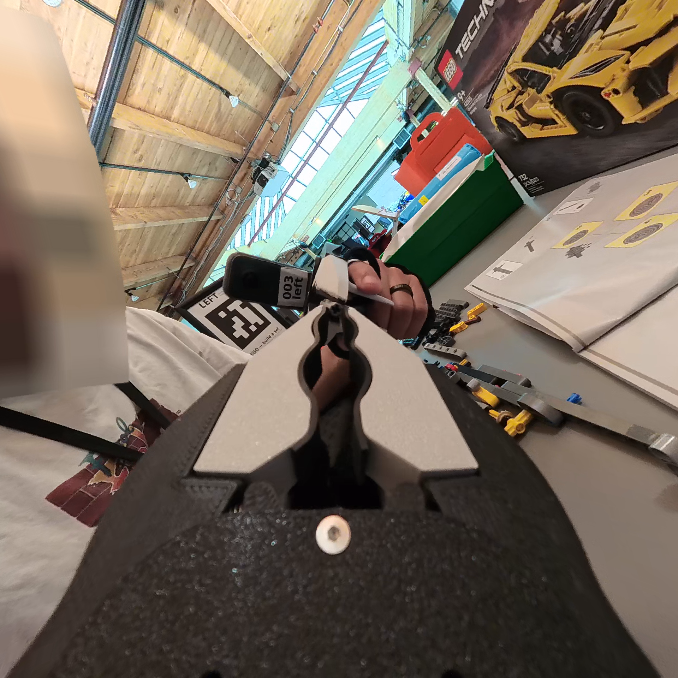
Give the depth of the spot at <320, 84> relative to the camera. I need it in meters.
about 4.370m
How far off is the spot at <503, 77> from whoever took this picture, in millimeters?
about 359mm
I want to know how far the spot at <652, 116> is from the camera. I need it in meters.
about 0.272m
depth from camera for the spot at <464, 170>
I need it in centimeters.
about 50.1cm
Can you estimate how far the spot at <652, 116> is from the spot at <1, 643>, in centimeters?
about 69.2cm
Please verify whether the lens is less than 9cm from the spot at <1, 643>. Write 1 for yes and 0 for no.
0
